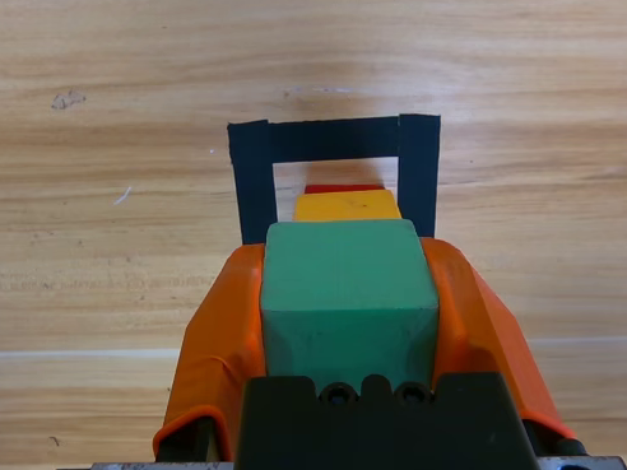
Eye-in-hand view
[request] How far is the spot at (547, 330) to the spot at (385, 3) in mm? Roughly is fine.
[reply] I get 198 millimetres.
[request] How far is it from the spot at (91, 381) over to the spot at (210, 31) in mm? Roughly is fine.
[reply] That's roughly 220 millimetres.
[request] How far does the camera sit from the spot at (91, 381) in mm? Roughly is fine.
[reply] Approximately 307 millimetres.
